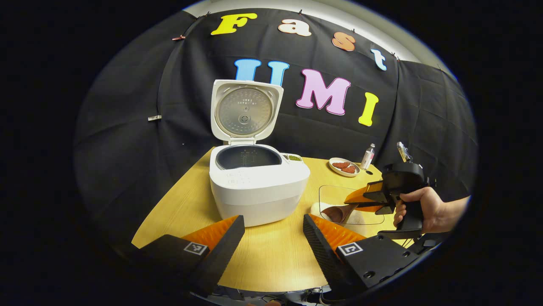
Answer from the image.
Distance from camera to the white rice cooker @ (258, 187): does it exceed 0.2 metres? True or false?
True.
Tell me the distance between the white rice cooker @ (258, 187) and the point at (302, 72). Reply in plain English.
The actual distance between the white rice cooker @ (258, 187) and the point at (302, 72) is close to 0.802 metres.
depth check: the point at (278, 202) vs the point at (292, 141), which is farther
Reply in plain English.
Given the point at (278, 202) and the point at (292, 141), the farther one from the lens is the point at (292, 141).
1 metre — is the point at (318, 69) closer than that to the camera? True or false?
True.
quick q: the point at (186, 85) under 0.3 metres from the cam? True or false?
False.
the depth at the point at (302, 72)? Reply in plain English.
The point at (302, 72) appears at a camera distance of 0.670 metres.
